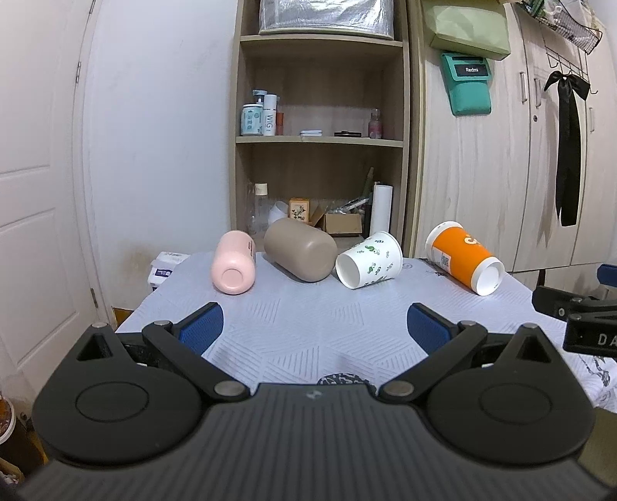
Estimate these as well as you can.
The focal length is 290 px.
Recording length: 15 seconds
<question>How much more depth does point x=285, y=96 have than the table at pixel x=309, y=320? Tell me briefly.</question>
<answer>Looks like 61.9 centimeters.</answer>
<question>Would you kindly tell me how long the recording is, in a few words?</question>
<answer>15 seconds</answer>
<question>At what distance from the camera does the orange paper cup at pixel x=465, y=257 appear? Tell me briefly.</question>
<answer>Around 38.9 centimeters.</answer>
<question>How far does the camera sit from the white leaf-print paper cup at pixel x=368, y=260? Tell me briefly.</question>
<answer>38.0 centimeters, roughly.</answer>
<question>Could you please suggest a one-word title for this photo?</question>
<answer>Tabletop</answer>
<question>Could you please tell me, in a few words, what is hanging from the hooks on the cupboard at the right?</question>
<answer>A black ribbon with a bow</answer>
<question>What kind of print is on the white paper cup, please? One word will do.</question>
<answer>Leaves</answer>
